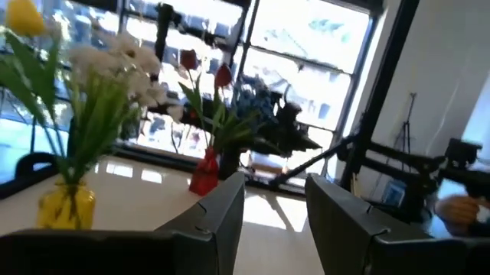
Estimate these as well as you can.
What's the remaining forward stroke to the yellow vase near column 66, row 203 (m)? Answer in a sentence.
Only counting the approach direction, the yellow vase near column 66, row 203 is forward of the fingertip plane by 0.162 metres.

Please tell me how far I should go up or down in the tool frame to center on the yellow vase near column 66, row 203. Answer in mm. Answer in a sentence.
The up/down offset of the yellow vase near column 66, row 203 from the tool axis, in gripper coordinates, is 123 millimetres down.

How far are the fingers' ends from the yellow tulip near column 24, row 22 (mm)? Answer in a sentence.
The separation between the fingertips and the yellow tulip near column 24, row 22 measures 355 millimetres.

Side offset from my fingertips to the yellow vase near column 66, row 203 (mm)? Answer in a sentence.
The TCP must translate sideways to align with the yellow vase near column 66, row 203, by 235 millimetres left.

